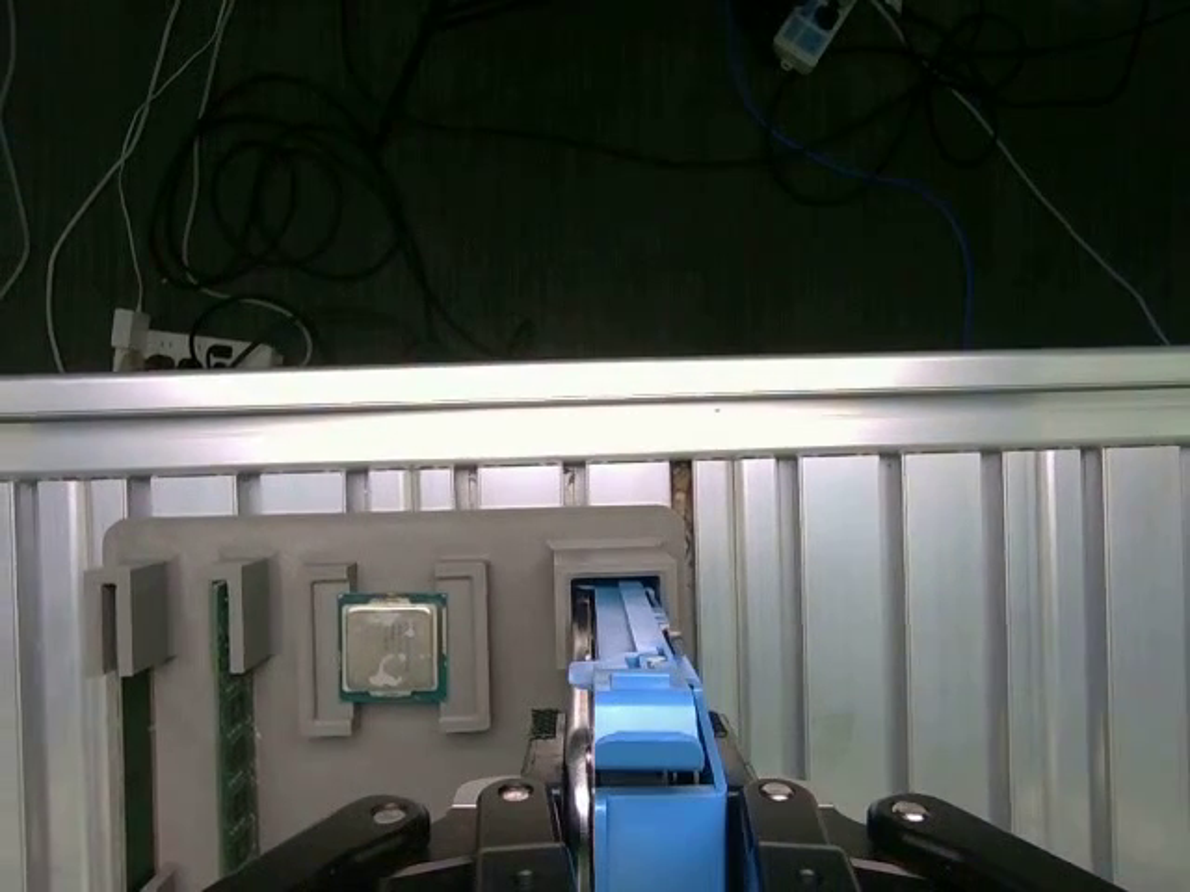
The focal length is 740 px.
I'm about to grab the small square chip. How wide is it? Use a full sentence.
The small square chip has a width of 3.4 centimeters.
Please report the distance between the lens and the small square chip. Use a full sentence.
The small square chip has a depth from the camera of 24.8 centimeters.
